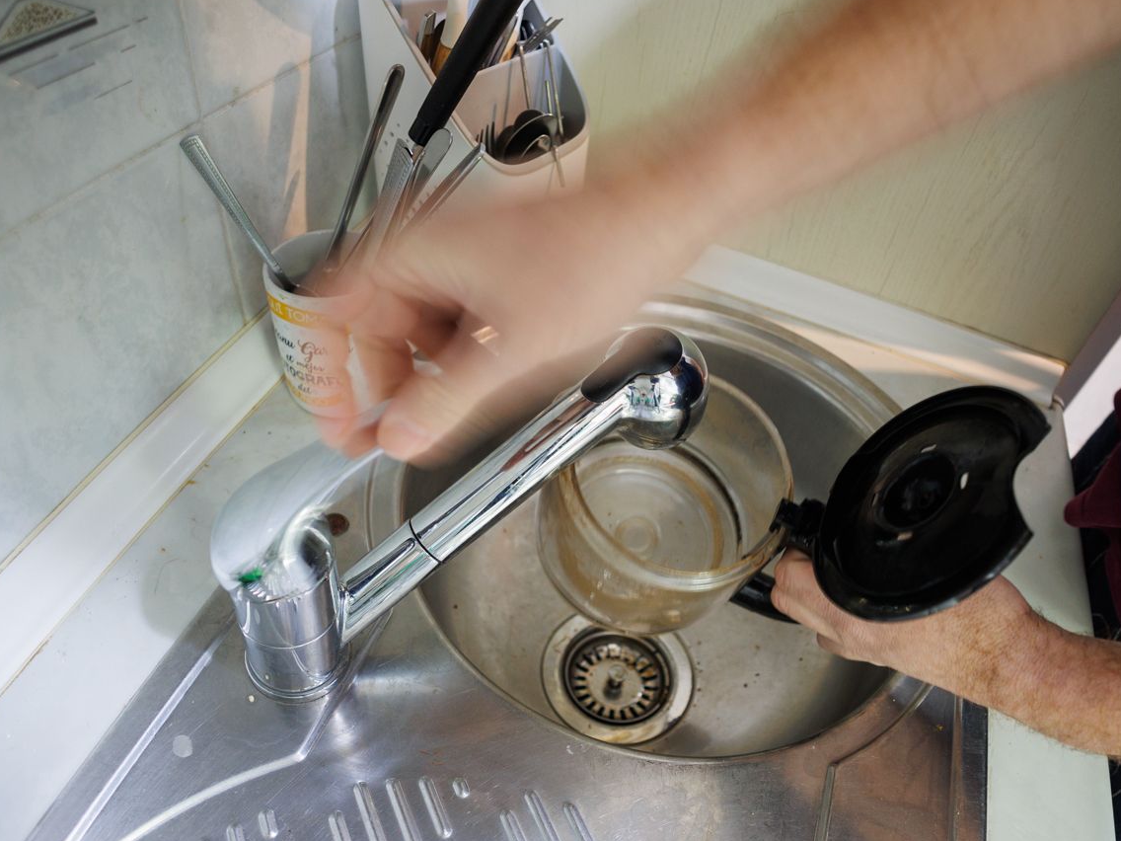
Measured along its longest side, the black pot lid is about 13 cm.
In camera coordinates, the sink drain strainer has a depth of 74 cm.
The distance of the sink drain strainer at (616, 682) from the ceramic mug at (312, 334) is about 31 cm.
Width-wise, the sink drain strainer comes in at 10 cm.
The ceramic mug appears at a camera distance of 60 cm.
From the camera's viewpoint, the farther of the cutlery holder and the black pot lid is the cutlery holder.
